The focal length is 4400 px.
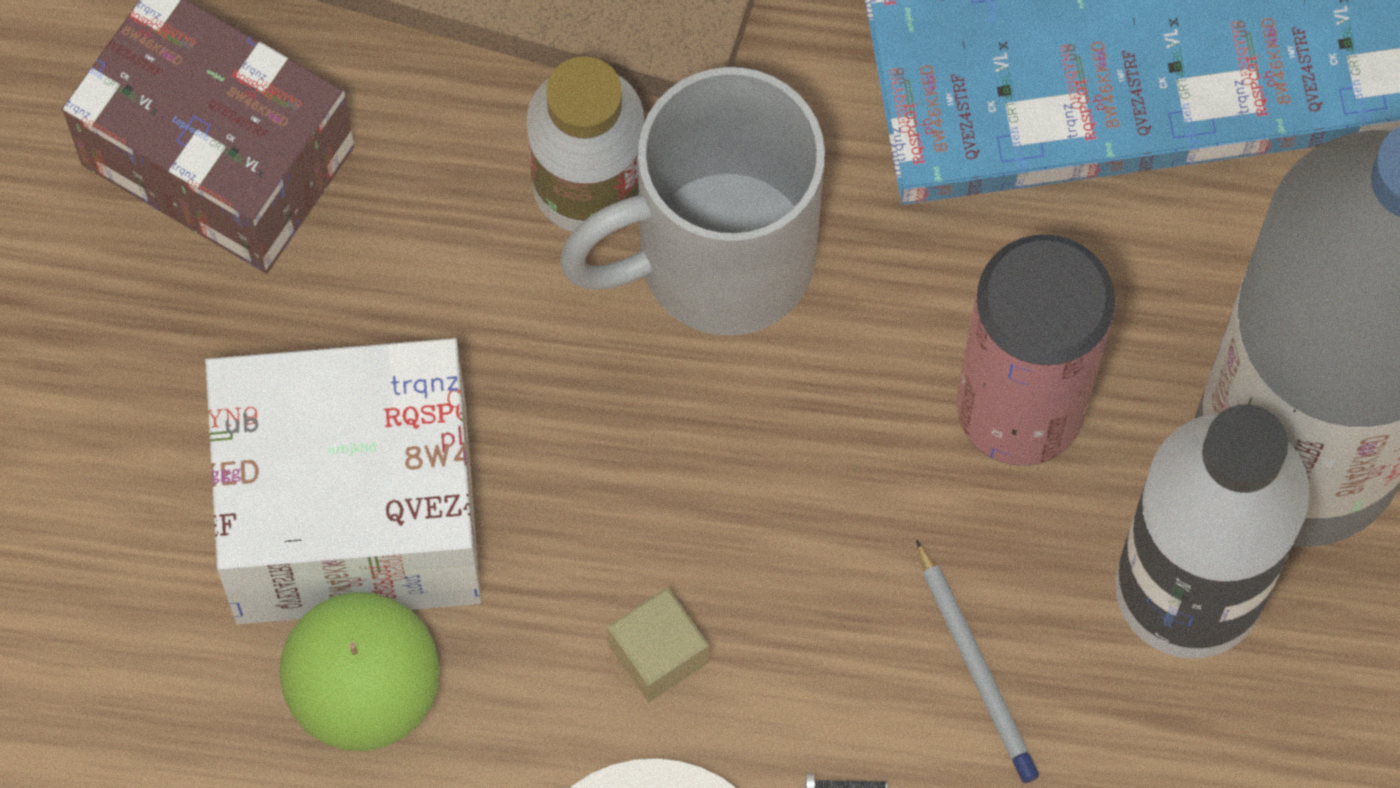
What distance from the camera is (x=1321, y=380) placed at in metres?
1.601

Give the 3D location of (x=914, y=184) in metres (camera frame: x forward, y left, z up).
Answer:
(1.814, -0.089, 0.086)

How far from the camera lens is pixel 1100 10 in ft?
6.035

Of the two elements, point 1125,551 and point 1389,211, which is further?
point 1125,551

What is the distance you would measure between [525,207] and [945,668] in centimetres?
26.2

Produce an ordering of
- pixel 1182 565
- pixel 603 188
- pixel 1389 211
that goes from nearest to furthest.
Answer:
pixel 1389 211 < pixel 1182 565 < pixel 603 188

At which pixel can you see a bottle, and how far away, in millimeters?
[1211,532], 1635 millimeters

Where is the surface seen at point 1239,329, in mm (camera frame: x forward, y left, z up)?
(1650, -202, 24)

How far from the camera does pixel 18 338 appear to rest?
5.939 feet

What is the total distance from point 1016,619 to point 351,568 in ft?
0.891

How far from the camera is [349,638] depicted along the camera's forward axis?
1.710 m

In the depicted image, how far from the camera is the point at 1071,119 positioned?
182.4 centimetres

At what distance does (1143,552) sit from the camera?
1693 mm

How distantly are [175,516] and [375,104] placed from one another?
7.74 inches

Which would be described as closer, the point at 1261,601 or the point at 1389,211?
the point at 1389,211

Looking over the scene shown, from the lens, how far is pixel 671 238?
1.729 metres

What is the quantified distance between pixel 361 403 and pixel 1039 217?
0.305m

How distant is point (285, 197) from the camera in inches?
70.22
